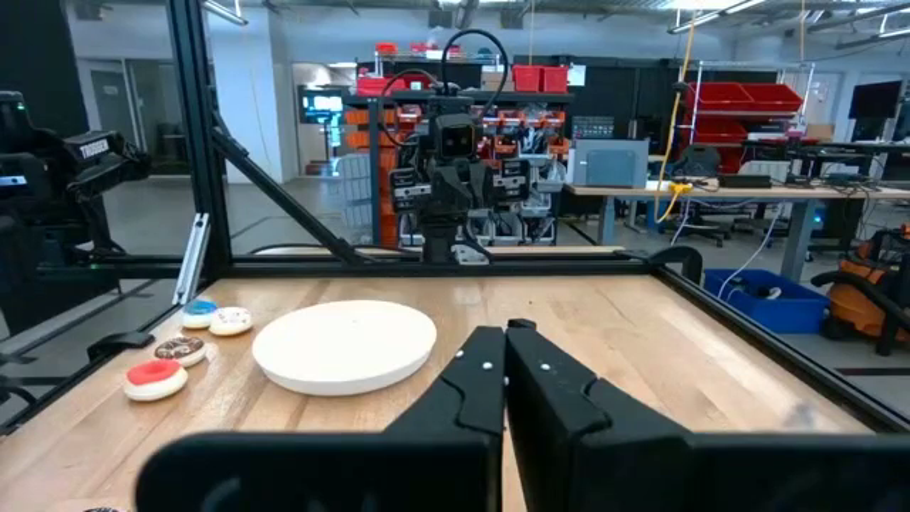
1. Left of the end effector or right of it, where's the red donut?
Left.
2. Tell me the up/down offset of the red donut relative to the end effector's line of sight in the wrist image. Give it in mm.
198 millimetres down.
